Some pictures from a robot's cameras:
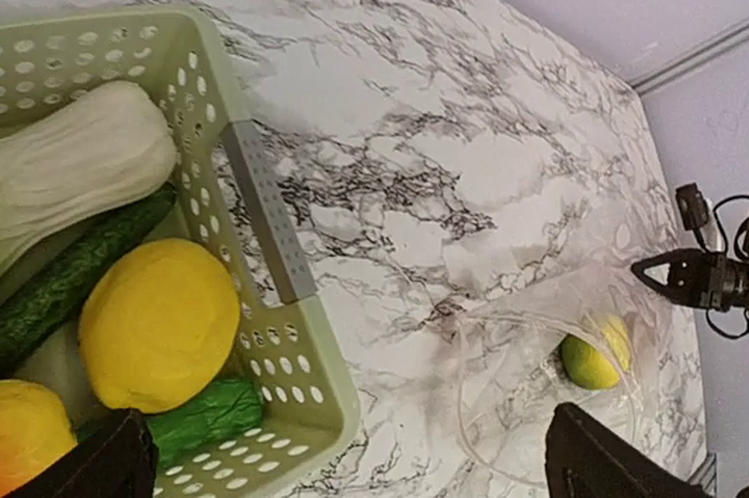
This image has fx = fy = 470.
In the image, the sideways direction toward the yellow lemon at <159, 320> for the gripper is left.
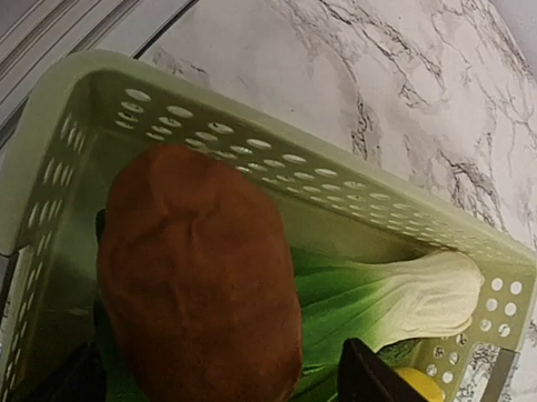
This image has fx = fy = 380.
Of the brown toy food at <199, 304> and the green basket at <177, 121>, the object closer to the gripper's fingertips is the brown toy food.
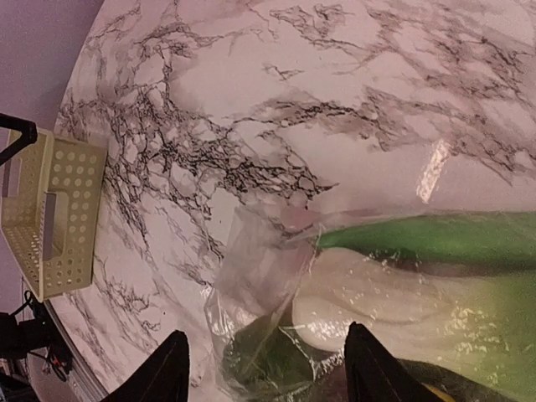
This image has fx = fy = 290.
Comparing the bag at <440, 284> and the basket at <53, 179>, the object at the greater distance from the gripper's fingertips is the basket.
